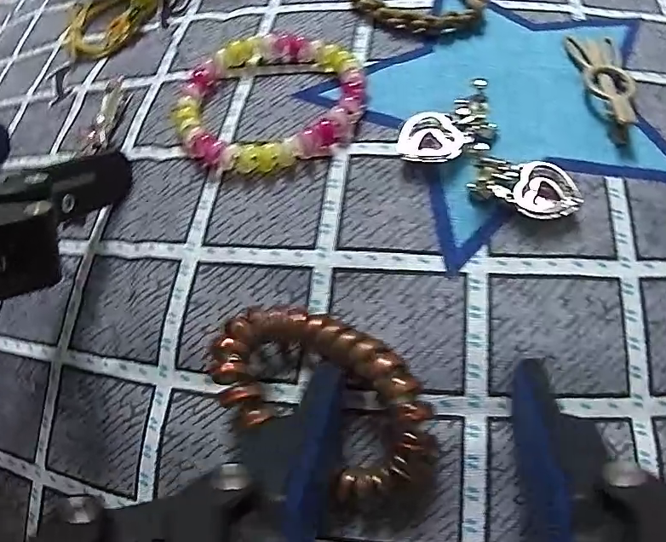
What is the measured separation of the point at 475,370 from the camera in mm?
126

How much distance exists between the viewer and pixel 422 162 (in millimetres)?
152

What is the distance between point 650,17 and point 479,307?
0.15 m

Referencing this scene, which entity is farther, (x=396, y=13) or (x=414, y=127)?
(x=396, y=13)

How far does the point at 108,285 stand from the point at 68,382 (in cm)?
3.4

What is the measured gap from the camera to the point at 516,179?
142 millimetres

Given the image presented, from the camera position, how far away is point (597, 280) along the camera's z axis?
0.13 meters

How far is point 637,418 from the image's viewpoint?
111mm

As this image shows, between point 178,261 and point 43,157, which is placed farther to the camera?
point 43,157

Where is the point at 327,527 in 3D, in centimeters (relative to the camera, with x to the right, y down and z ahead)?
(-0.3, 6.2, 11.7)

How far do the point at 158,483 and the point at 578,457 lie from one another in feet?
0.35

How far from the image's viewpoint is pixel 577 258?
13.3cm

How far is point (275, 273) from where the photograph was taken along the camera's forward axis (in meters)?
0.15

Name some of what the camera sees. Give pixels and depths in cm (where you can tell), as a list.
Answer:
- small tan clip (608, 85): 15.3 cm
- copper coil hair tie (373, 359)

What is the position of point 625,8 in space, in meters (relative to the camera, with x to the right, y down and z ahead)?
(0.117, -0.109, 0.172)

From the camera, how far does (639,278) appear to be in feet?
0.41

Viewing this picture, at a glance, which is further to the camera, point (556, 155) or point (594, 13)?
point (594, 13)

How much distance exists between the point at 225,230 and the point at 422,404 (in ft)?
0.27
